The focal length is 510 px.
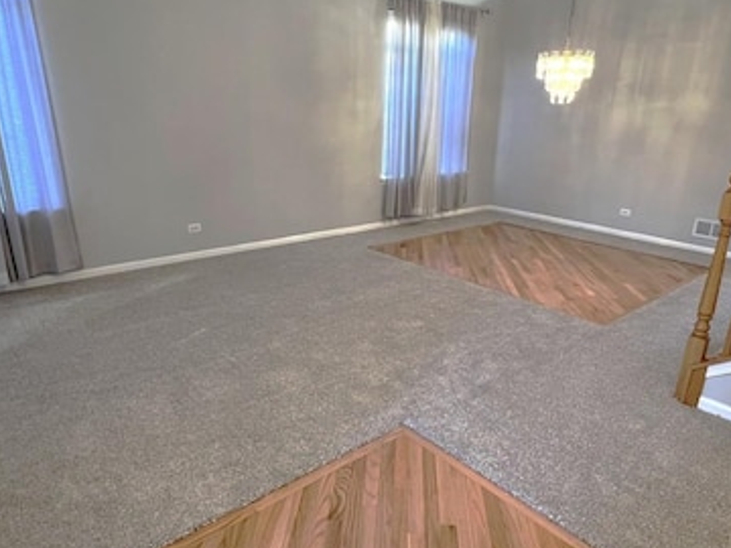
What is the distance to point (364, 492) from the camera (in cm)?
188

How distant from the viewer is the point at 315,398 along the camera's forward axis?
2469mm

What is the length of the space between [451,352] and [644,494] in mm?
1272

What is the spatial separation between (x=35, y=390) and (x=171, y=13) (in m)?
2.97

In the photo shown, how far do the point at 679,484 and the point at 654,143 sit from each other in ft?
14.7

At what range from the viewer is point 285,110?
4.78m

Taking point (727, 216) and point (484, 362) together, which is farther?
point (484, 362)

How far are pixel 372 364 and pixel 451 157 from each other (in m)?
4.11

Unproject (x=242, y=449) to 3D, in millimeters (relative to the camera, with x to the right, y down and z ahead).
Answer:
(-502, 728, 2101)

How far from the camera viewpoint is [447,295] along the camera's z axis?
3831mm

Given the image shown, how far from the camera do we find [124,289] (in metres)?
3.84

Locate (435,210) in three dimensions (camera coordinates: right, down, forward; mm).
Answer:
(875, -775, 6248)

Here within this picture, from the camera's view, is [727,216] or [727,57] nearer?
[727,216]

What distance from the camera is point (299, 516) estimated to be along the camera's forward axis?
69.4 inches

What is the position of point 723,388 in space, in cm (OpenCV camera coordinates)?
(170, 55, 233)

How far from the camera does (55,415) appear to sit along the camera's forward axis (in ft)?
7.59

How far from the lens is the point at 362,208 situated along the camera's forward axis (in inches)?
222

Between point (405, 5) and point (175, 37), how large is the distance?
240 cm

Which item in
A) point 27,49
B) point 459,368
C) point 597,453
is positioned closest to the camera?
point 597,453

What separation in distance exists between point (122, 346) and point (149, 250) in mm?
1557

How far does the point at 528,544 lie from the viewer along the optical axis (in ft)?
5.41

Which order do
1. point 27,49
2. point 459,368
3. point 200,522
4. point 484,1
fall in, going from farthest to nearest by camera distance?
point 484,1 > point 27,49 > point 459,368 > point 200,522
